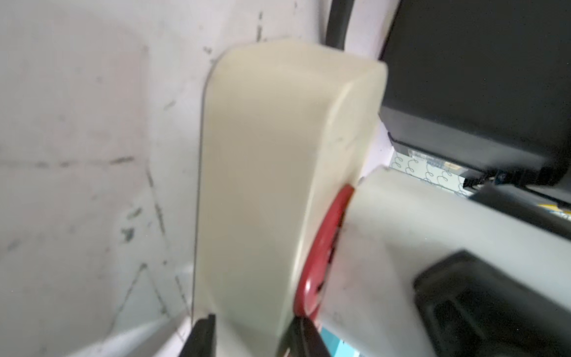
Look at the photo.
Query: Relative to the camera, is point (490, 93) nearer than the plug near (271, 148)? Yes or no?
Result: No
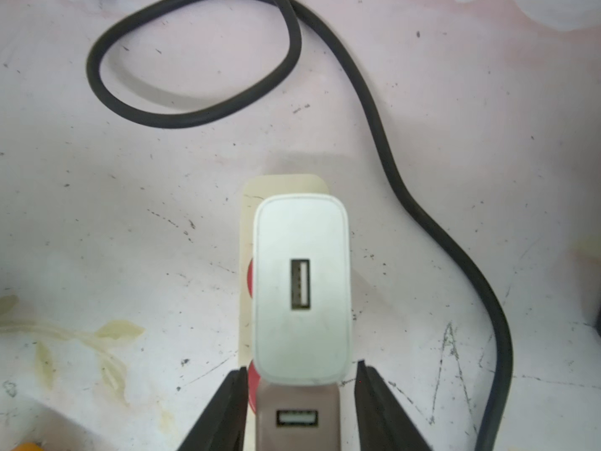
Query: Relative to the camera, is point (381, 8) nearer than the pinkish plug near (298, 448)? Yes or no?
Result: No
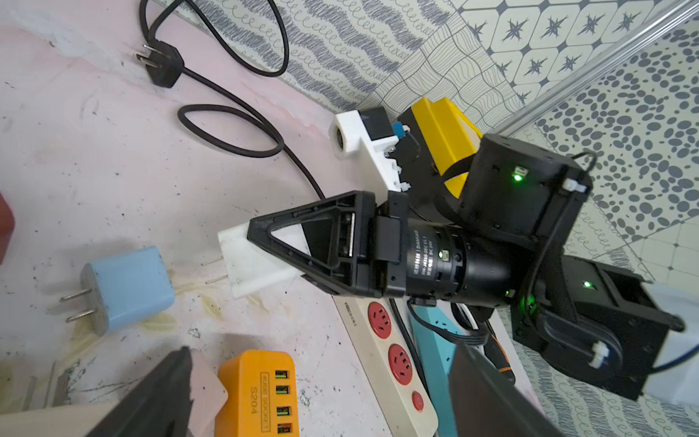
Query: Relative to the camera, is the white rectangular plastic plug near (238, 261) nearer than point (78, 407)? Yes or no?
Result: No
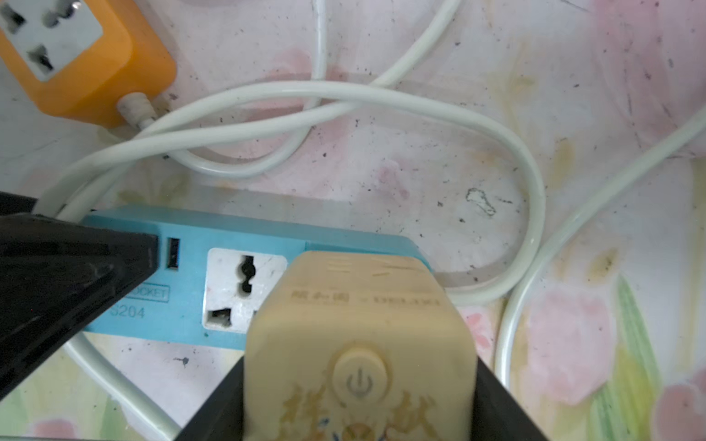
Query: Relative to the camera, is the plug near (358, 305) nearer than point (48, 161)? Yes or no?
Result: Yes
